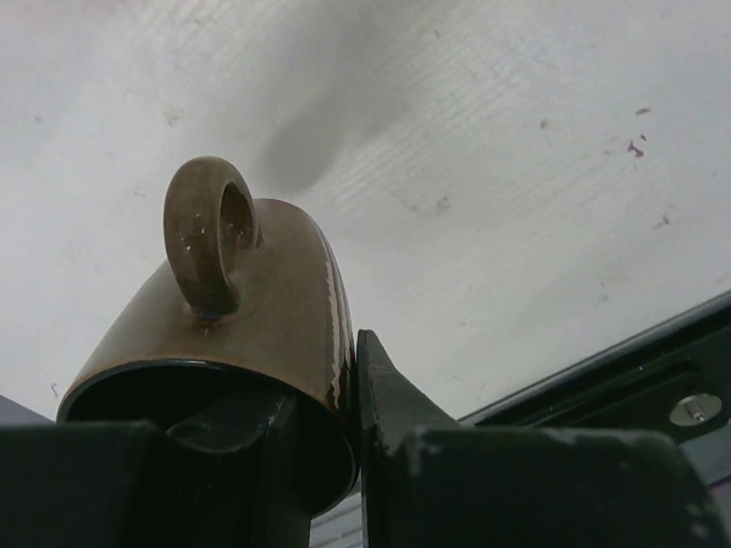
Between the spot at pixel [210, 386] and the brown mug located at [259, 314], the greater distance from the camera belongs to the spot at pixel [210, 386].
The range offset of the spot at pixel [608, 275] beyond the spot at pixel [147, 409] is 12.0 cm.
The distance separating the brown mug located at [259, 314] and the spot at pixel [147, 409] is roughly 4.9 cm.
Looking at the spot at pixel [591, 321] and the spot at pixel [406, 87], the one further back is the spot at pixel [591, 321].
